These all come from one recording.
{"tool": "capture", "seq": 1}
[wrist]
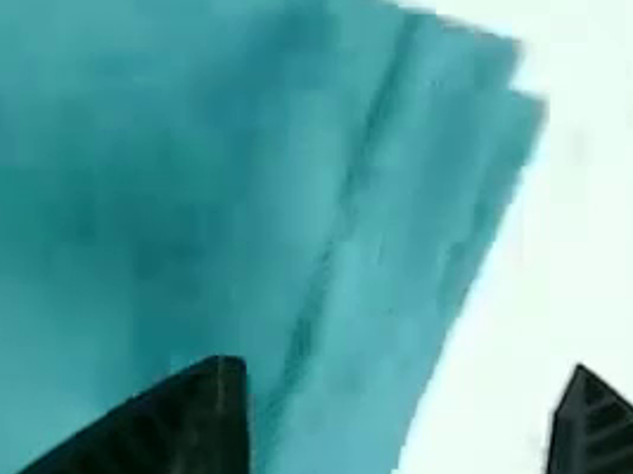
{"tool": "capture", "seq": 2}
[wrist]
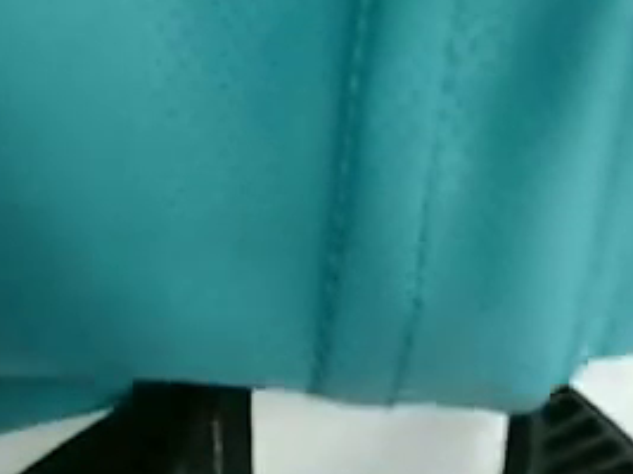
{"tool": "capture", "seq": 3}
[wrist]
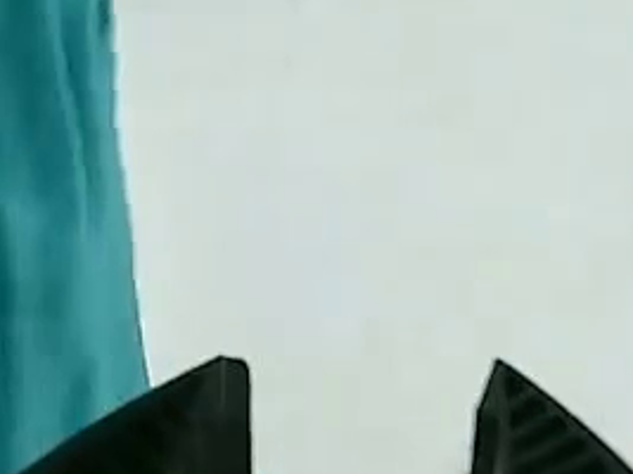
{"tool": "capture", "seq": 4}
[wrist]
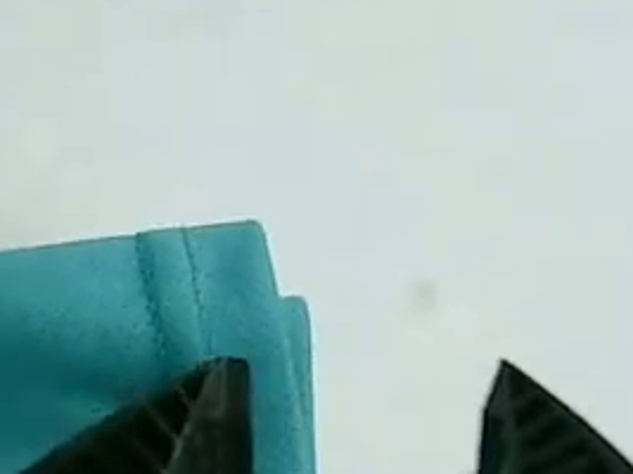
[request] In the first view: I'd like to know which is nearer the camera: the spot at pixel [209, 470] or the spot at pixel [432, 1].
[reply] the spot at pixel [209, 470]
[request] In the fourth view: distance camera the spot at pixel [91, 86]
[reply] 245mm
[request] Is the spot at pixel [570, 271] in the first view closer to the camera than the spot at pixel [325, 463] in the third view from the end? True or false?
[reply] false
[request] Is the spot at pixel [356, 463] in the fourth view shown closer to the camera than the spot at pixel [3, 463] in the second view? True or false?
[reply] false
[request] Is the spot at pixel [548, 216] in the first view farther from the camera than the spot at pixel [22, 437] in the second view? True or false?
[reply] true
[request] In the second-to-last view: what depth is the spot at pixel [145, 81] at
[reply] 268mm
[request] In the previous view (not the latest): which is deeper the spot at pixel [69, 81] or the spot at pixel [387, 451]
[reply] the spot at pixel [387, 451]
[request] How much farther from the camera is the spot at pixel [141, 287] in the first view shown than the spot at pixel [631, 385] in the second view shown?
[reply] 54mm
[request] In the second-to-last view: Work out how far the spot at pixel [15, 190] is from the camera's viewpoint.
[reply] 197mm
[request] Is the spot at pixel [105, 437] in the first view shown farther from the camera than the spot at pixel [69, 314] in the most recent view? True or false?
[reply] false
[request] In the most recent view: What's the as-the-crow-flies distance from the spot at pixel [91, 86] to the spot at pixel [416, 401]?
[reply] 103mm
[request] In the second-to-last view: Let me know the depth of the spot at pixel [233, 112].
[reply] 273mm
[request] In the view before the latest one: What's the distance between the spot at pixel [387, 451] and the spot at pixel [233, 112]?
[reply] 94mm
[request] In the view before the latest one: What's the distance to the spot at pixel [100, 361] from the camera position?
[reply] 201mm
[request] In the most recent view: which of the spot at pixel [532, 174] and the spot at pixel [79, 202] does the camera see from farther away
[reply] the spot at pixel [532, 174]
